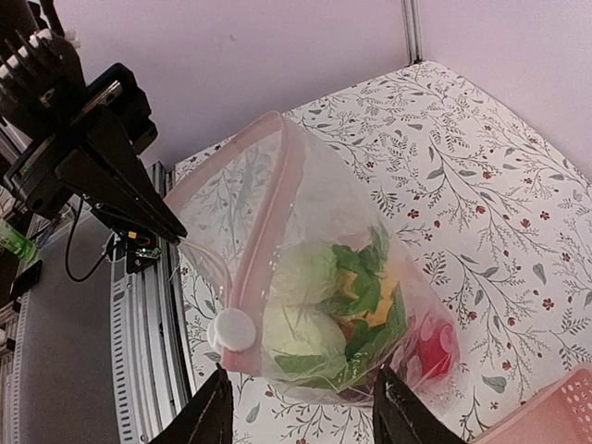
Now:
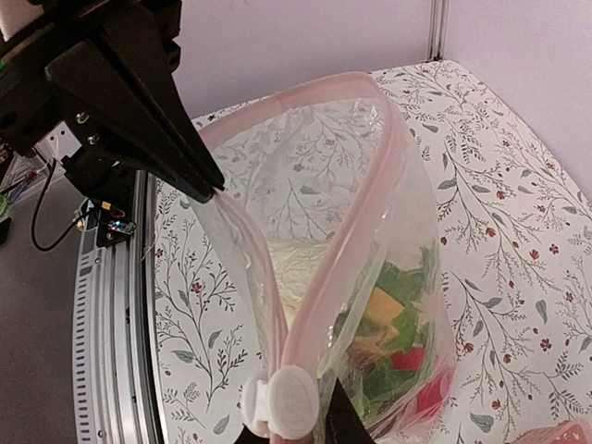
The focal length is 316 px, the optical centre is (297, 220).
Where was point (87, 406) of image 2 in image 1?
[129, 415]
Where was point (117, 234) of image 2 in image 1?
[145, 260]
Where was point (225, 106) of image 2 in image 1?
[228, 136]
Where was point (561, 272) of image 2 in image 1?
[555, 235]
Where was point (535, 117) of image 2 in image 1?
[512, 98]
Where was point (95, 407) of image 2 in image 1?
[137, 415]
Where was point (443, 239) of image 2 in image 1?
[436, 222]
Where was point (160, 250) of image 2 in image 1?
[185, 268]
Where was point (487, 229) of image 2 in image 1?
[477, 208]
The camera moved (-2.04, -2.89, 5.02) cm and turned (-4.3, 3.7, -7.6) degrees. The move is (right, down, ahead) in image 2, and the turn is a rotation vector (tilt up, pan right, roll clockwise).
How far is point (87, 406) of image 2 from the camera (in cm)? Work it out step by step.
Same point in image 1: (129, 415)
Lens distortion: too large to triangulate
Depth by eye ≈ 31.7 cm
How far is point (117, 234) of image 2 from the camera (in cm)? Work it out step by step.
Same point in image 1: (145, 260)
Lens distortion: too large to triangulate
Depth by eye ≈ 46.5 cm
